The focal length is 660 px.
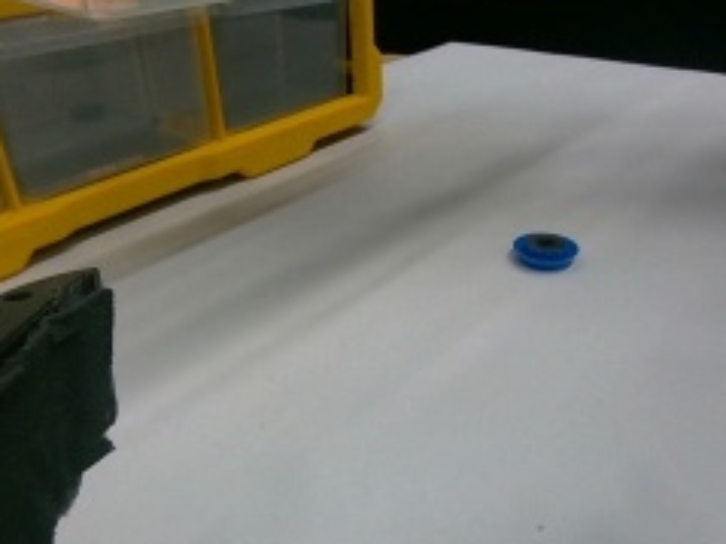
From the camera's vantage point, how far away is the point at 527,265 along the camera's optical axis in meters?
0.30

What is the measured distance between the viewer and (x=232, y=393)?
0.748ft

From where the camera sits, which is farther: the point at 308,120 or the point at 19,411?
the point at 308,120

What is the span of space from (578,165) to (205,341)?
0.26 meters

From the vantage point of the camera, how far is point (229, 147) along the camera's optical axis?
38.3cm

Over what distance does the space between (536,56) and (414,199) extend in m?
0.37

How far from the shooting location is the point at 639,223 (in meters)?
0.33

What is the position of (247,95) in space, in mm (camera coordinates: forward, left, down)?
(395, 69, -105)

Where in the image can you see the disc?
[548, 247]

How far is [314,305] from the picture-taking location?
275 mm

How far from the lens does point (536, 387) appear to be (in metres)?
0.23

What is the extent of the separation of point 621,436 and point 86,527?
0.521ft

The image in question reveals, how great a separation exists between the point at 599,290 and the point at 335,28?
256mm

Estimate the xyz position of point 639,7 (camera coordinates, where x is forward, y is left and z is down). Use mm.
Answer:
(627, -266, -254)

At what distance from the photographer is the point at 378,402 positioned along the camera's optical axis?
221 millimetres

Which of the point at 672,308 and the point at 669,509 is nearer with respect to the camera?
the point at 669,509

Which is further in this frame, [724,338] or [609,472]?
[724,338]

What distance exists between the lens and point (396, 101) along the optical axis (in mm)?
536
